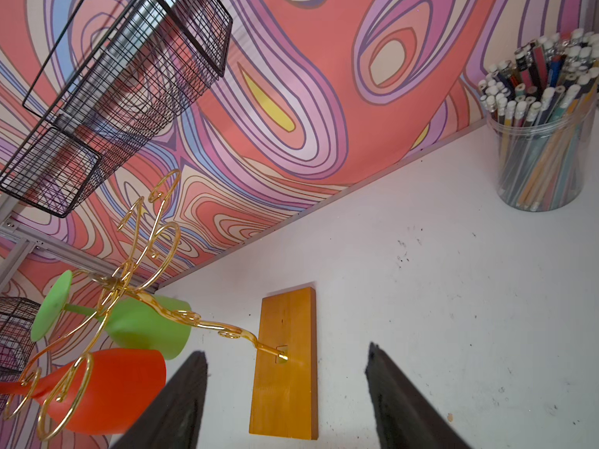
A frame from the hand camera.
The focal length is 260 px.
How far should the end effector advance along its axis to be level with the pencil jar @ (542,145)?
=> 21.5 cm
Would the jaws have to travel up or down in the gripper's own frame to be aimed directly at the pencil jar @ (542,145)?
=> up
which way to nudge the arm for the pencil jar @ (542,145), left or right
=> right
